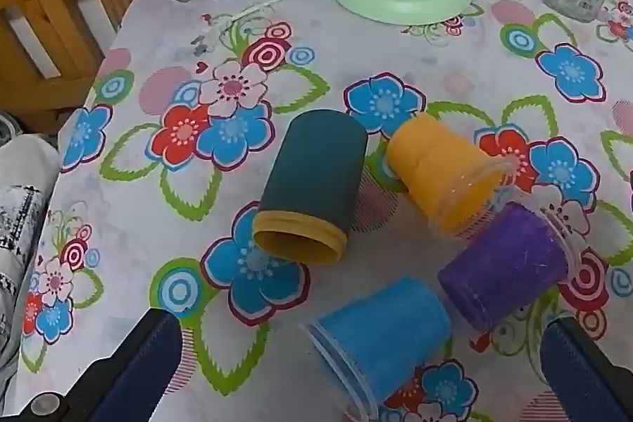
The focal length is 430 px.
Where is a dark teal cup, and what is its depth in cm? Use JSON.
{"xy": [312, 184], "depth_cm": 29.2}
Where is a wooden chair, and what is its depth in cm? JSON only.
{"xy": [10, 29], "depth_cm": 55.2}
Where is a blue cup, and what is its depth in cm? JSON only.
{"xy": [379, 343], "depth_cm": 23.4}
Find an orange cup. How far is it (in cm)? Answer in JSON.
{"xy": [443, 167], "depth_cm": 29.1}
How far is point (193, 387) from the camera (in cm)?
27.2
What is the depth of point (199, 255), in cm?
32.2
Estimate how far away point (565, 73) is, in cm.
42.7
